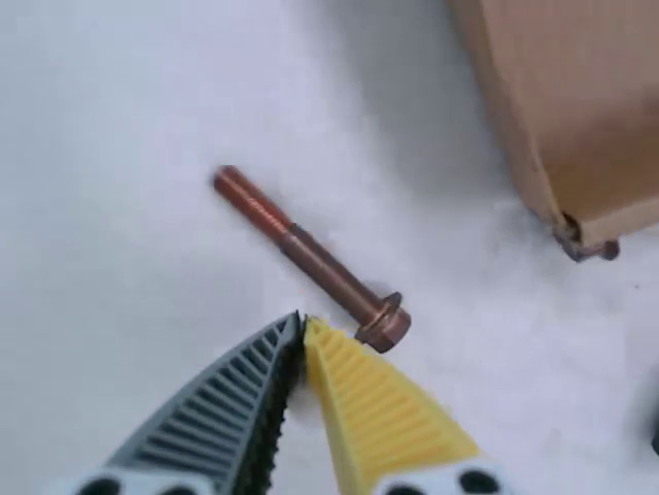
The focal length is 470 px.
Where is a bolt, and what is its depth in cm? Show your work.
Pixel: (299, 253)
Opposite edges: (219, 194), (403, 335)
Size in the image = sqrt((403 - 219)^2 + (335 - 194)^2) = 232 px
Actual size: about 7.0 cm
Distance = focal length * actual size / size in the image = 470 * 7.0 / 232 = 14.2 cm
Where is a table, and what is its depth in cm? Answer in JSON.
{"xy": [112, 114], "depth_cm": 13.6}
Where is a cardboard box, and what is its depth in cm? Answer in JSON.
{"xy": [557, 103], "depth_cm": 12.6}
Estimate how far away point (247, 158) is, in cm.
13.7
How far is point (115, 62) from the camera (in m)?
0.132
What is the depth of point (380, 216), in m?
0.139
